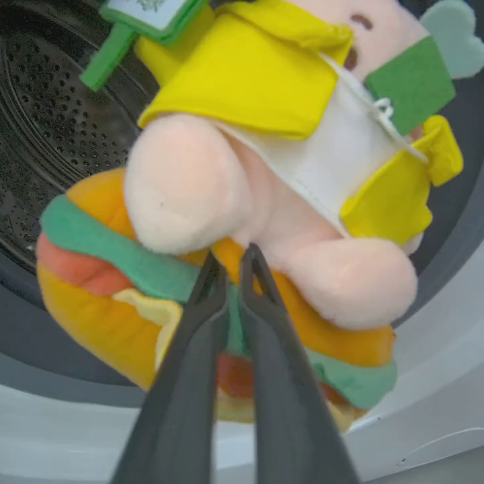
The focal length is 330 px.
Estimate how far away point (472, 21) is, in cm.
10.1
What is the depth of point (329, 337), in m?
0.10
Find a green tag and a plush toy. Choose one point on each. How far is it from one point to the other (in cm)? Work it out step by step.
Green tag: at (411, 81), depth ≈ 9.3 cm
Plush toy: at (295, 150), depth ≈ 9.4 cm
Offset in the image plane ≈ 3.9 cm
Depth offset = 9.4 − 9.3 = 0.1 cm
Total distance = √(offset in the image plane² + depth offset²) = √(3.9² + 0.1²) = 3.9 cm
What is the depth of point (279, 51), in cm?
9.2
